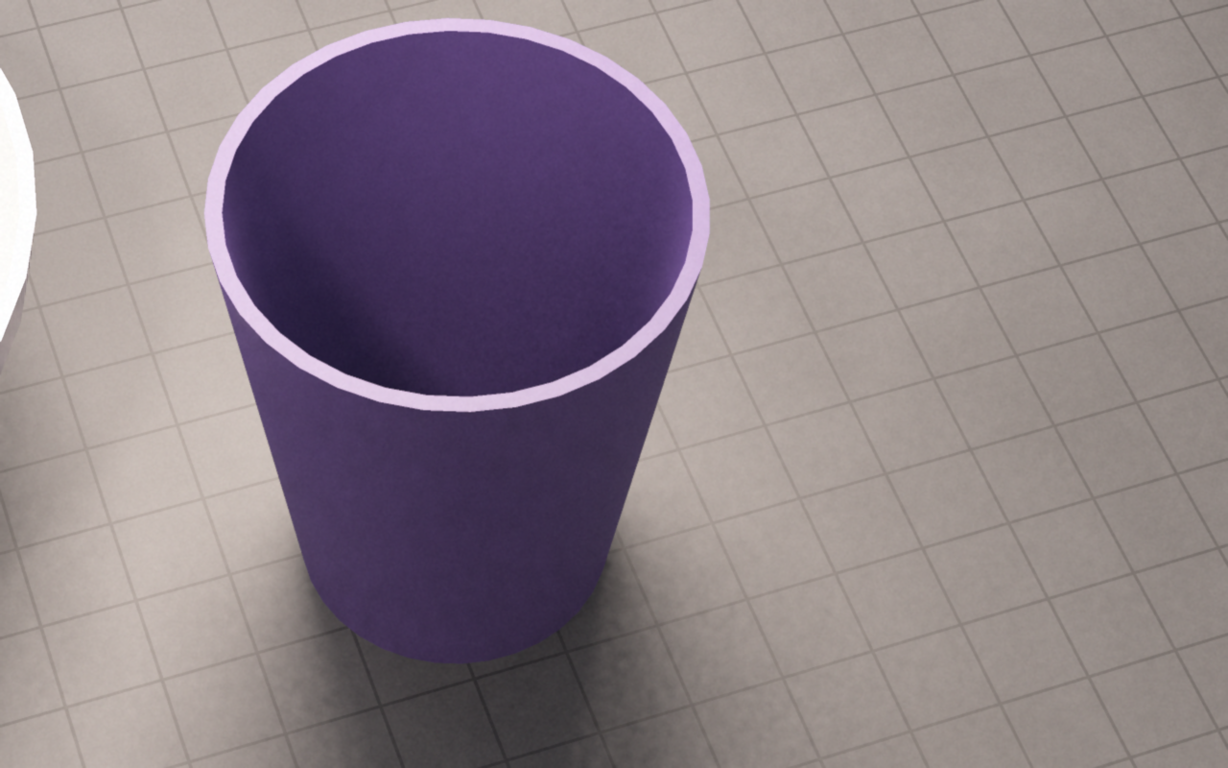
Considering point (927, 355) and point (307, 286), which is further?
point (927, 355)

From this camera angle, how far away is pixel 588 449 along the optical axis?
0.57 m

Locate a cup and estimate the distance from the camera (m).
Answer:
(456, 282), 0.634 m

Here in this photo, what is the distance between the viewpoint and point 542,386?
1.775 ft

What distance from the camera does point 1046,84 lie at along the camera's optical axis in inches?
28.55

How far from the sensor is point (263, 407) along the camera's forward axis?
578mm

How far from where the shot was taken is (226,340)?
672 mm

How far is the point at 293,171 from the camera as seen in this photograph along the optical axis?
59.1 centimetres

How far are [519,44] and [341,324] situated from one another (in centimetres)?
7.4

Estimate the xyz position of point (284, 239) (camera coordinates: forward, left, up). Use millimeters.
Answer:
(598, 61, 27)

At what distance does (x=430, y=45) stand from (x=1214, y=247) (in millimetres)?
201

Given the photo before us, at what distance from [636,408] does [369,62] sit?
3.22 inches

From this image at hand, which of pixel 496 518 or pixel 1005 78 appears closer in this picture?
pixel 496 518

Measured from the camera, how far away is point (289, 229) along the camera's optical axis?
598 mm

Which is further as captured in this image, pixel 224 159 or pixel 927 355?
pixel 927 355

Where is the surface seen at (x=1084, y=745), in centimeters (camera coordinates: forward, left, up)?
(62.5, -9.2, -7.0)

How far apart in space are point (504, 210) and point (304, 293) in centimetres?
4.2

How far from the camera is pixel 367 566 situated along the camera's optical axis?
598 mm
